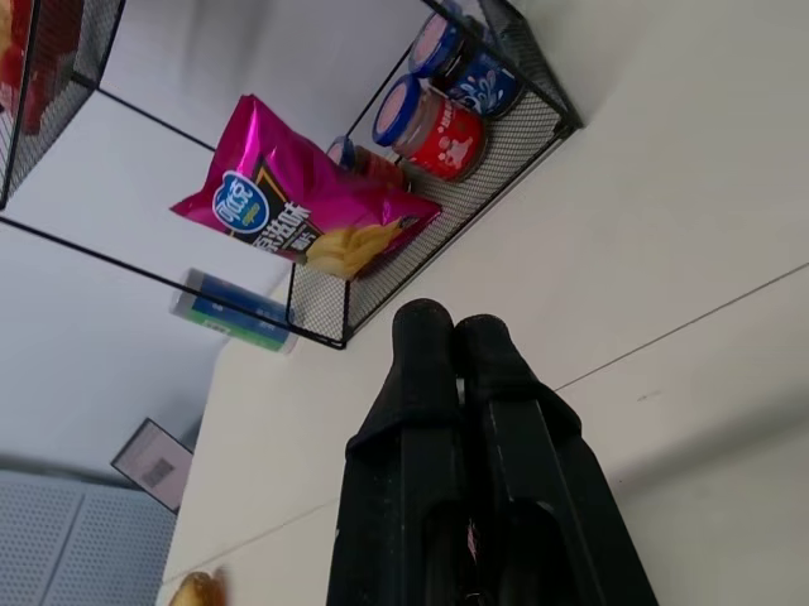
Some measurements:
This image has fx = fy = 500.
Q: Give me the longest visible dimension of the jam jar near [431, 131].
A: Roughly 3.6 in.
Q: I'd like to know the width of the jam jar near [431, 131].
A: The jam jar near [431, 131]: about 2.1 in.
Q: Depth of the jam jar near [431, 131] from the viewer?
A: Depth: 14.9 in.
